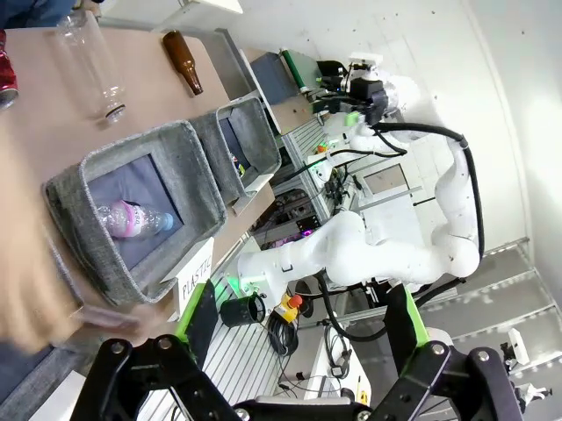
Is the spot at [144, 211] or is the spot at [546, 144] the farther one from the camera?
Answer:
The spot at [546, 144]
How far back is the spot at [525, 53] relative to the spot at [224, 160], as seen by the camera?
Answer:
1279 mm
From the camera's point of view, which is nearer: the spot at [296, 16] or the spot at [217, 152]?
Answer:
The spot at [217, 152]
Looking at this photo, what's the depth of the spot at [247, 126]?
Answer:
929 mm
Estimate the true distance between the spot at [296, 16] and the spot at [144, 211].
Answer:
3480 mm
